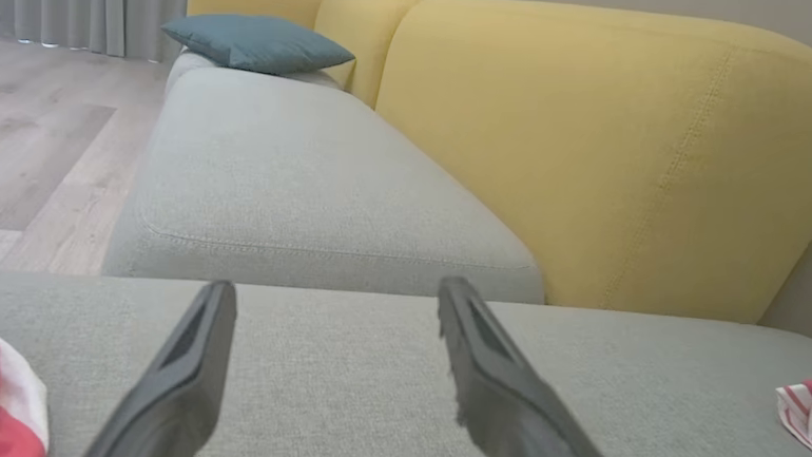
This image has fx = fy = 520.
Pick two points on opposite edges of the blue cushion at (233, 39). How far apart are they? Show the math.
Real size ≈ 64.4 cm
Edges: (163, 30), (353, 57)
Size in pixels = √((353 - 163)² + (57 - 30)²) = 192 px
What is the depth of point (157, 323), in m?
0.349
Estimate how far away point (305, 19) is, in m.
2.631
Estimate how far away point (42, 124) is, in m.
1.836
